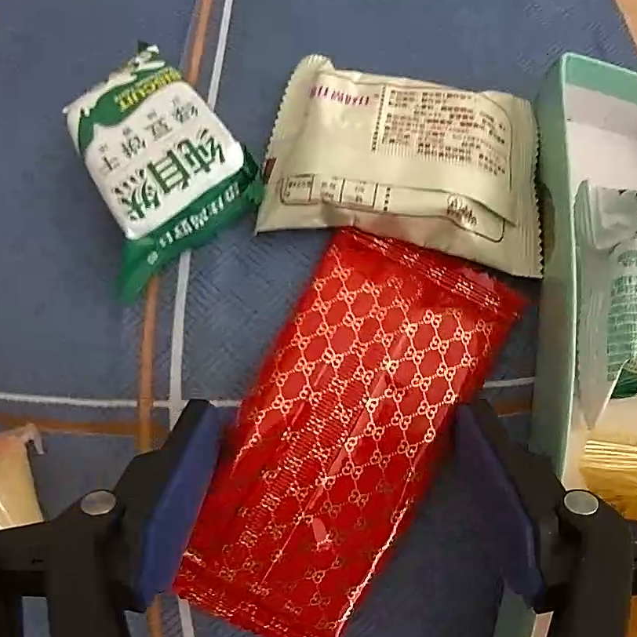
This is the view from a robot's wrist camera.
Does moving the beige packet located at [433, 165] to the image centre require decreasing its x-coordinate?
Answer: yes
Mirror the photo across its vertical centre line. From the beige packet located at [433, 165], which way is the green biscuit packet located at [158, 154] now, left or right?
Answer: right
To avoid crossing, the arm entering from the image's right edge should take which object, the red patterned packet located at [333, 449] or the green biscuit packet located at [158, 154]?
Answer: the red patterned packet
